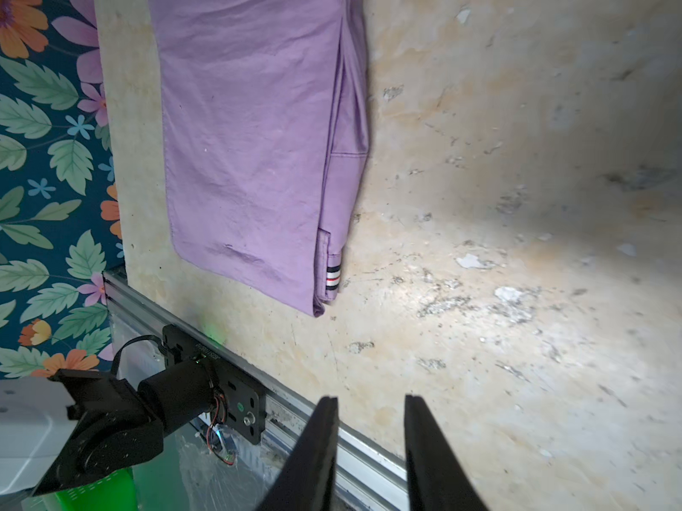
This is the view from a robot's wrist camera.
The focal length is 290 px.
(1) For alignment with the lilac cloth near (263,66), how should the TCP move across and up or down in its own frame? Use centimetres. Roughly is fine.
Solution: 7 to the left and 11 up
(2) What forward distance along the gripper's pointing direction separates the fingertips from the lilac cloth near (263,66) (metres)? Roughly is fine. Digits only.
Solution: 0.20
